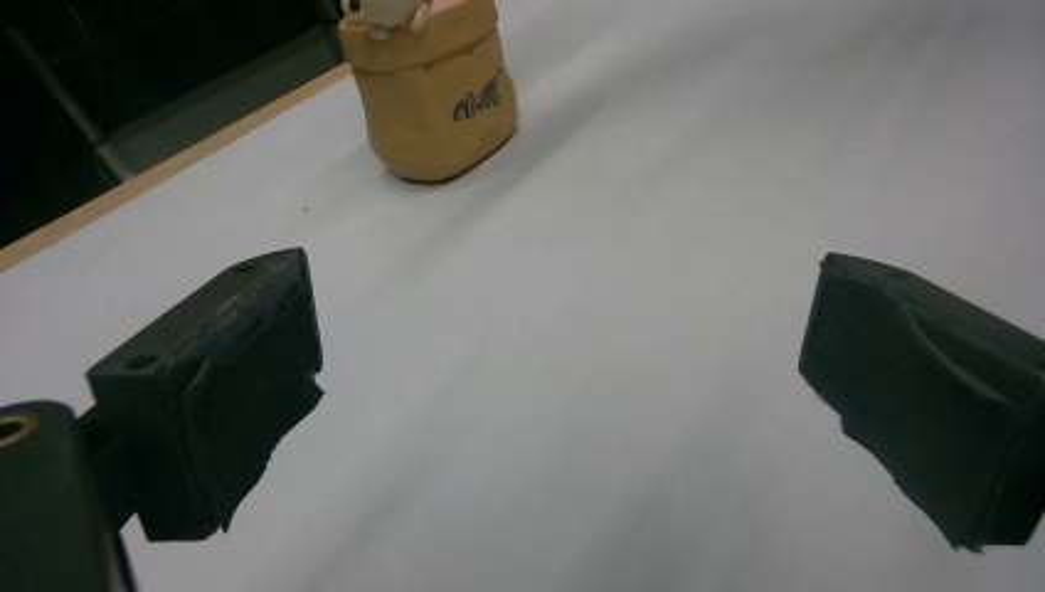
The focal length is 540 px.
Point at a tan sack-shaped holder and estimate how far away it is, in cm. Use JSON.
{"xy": [432, 80], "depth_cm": 24.9}
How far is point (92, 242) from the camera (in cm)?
32.0
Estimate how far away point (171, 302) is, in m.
0.256
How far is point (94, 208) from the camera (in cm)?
40.2
